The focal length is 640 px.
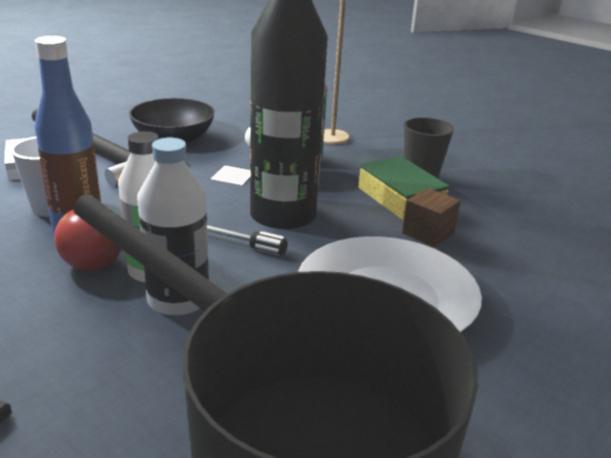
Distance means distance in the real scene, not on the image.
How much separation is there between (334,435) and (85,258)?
331 millimetres

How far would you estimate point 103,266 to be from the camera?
2.304ft

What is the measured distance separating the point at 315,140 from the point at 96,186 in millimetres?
263

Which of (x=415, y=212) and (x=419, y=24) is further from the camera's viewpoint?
(x=419, y=24)

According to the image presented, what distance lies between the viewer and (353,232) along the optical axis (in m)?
0.81

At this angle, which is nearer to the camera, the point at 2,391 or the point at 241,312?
the point at 241,312

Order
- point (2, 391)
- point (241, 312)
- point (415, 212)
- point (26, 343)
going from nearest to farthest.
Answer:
1. point (241, 312)
2. point (2, 391)
3. point (26, 343)
4. point (415, 212)

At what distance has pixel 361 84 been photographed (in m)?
1.35

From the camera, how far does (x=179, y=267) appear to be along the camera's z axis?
50.7 centimetres

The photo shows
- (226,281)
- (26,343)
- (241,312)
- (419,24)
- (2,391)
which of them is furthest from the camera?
(419,24)

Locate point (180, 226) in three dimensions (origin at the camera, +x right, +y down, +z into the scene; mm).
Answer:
(-117, -2, 602)

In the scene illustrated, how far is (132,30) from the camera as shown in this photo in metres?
1.65

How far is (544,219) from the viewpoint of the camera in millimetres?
867

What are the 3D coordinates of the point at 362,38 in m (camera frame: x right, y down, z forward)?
(0.150, -0.503, 1.694)

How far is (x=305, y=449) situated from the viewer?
19.94 inches

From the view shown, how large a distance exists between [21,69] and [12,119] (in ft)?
0.97

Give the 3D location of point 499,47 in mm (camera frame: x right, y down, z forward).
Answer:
(510, -478, 1685)

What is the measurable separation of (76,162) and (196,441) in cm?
40.6

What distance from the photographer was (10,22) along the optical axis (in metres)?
1.66

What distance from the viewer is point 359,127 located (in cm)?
113.2

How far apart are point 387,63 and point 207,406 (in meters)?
1.15

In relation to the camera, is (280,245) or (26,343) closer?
(26,343)

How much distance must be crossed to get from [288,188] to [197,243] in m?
0.19
